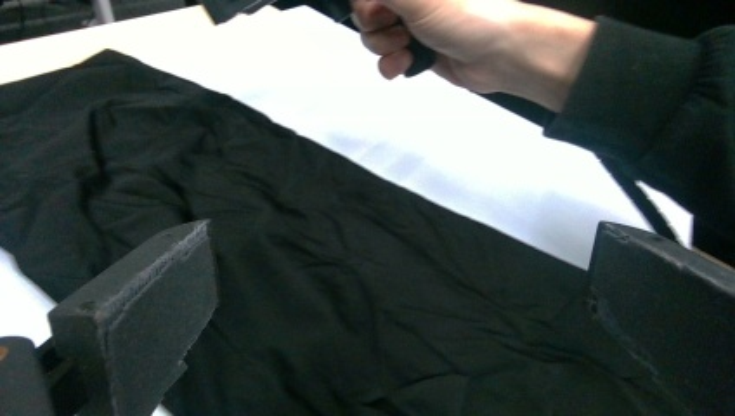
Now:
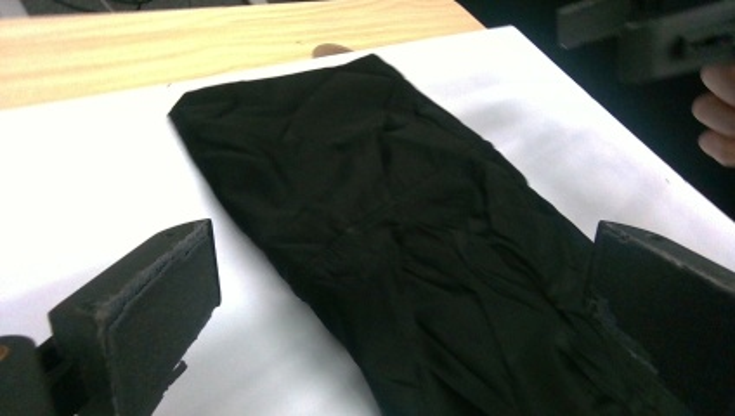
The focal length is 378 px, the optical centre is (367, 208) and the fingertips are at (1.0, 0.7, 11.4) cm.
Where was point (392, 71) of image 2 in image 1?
[129, 59]
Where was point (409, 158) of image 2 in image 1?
[135, 123]
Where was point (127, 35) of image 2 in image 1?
out of view
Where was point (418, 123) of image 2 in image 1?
[157, 95]
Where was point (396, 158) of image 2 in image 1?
[122, 124]
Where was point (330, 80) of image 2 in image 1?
[64, 79]
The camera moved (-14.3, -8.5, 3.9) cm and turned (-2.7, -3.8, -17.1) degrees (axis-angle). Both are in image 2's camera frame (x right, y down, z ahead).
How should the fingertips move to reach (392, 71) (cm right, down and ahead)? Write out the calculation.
Same point in image 1: (129, 59)
Lens distortion: small
With the camera's turn undone = (129, 59) rotated by (2.7, 3.8, 17.1) degrees = (213, -16)
Shift in x = 213 − 392 = -179 px
Pixels from centre = 213 − 367 = -154 px
Depth = (focal length × move right − pixels from centre × move ahead) ÷ shift = (378 × (-14.3) − (-154) × 3.9) ÷ (-179) = (-5405.4 − (-600.6)) ÷ (-179) = -4804.8 ÷ (-179) = 26.8 cm
Right of the camera = (x − centre x) × depth ÷ focal length = (392 − 367) × 26.8 ÷ 378 = 1.8 cm
Down from the camera = (y − centre y) × depth ÷ focal length = (71 − 208) × 26.8 ÷ 378 = -9.7 cm
Offset = (right, down, depth) − fingertips = (1.8, -9.7, 26.8) − (1.0, 0.7, 11.4) = (0.8, -10.4, 15.4) cm
Would the fingertips close on that exact spot? no
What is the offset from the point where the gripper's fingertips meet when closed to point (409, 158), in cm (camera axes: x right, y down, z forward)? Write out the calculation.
Same point in image 1: (135, 123)
Lens distortion: small
With the camera's turn undone = (135, 123) rotated by (2.7, 3.8, 17.1) degrees = (201, 48)
Shift in x = 201 − 409 = -208 px
Pixels from centre = 201 − 367 = -166 px
Depth = (focal length × move right − pixels from centre × move ahead) ÷ shift = (378 × (-14.3) − (-166) × 3.9) ÷ (-208) = (-5405.4 − (-647.4)) ÷ (-208) = -4758 ÷ (-208) = 22.9 cm
Right of the camera = (x − centre x) × depth ÷ focal length = (409 − 367) × 22.9 ÷ 378 = 2.5 cm
Down from the camera = (y − centre y) × depth ÷ focal length = (158 − 208) × 22.9 ÷ 378 = -3.0 cm
Offset = (right, down, depth) − fingertips = (2.5, -3.0, 22.9) − (1.0, 0.7, 11.4) = (1.5, -3.7, 11.5) cm
Would the fingertips close on that exact spot? no
